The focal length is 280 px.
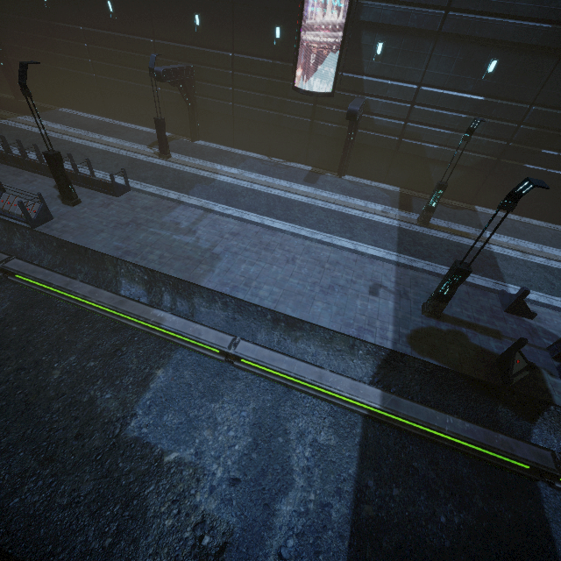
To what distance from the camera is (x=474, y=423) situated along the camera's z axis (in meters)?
8.45

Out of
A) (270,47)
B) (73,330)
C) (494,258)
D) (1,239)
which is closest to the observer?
(73,330)

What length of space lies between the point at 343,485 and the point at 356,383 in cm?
274

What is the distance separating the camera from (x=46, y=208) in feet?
41.3

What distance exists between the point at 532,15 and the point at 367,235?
12.7 metres

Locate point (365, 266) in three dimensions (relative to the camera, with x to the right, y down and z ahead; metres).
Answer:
(3.91, -0.67, 12.98)

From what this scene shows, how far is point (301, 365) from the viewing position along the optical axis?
30.3 ft

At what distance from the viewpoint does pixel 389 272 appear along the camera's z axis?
1284 cm

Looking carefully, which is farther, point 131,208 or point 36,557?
point 131,208

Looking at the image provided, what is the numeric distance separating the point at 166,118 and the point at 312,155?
40.6 feet

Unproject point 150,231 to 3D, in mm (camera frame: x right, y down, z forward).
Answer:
(-6080, -2272, 13102)

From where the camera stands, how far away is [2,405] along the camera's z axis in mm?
8078

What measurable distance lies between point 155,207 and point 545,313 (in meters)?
18.8

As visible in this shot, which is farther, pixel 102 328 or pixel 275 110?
pixel 275 110

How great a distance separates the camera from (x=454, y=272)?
373 inches

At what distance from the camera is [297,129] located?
65.3ft

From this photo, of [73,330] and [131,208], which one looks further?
[131,208]

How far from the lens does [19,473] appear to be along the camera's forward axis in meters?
7.00

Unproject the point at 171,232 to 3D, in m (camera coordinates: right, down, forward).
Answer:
(-5.15, -2.25, 13.23)

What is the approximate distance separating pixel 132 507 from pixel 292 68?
22265 mm

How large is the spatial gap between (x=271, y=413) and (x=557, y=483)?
835 cm

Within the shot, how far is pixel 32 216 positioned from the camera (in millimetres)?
12375

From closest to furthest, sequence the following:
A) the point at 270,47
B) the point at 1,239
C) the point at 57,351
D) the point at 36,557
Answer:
the point at 36,557
the point at 57,351
the point at 1,239
the point at 270,47
